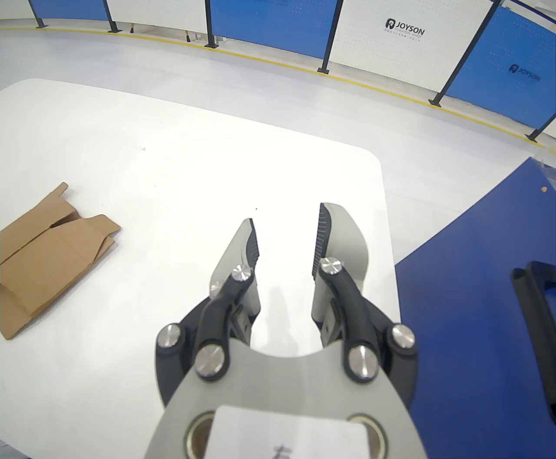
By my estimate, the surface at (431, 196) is 1.53 m from the camera.
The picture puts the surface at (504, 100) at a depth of 2.29 m.
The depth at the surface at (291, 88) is 2.22 m.
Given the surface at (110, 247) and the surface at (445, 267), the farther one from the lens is the surface at (445, 267).
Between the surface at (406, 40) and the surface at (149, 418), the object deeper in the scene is the surface at (406, 40).
